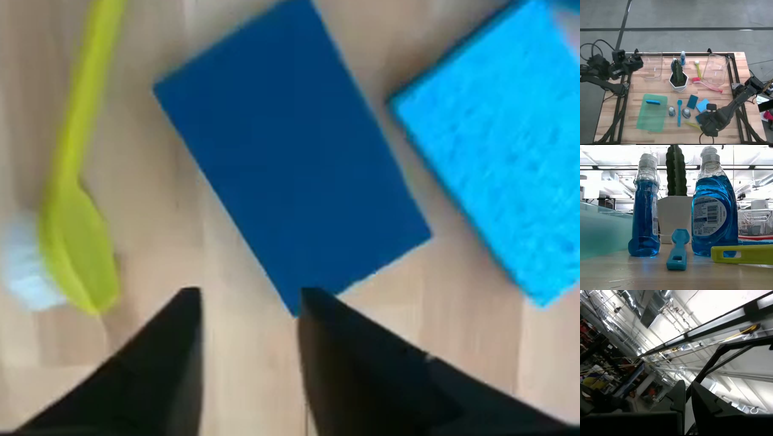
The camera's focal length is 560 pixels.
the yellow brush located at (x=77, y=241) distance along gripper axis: 3.3in
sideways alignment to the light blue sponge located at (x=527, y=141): right 4.2in
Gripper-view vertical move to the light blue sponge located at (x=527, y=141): up
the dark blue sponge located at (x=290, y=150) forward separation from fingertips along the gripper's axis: 4.0in
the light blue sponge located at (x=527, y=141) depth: 8.1in
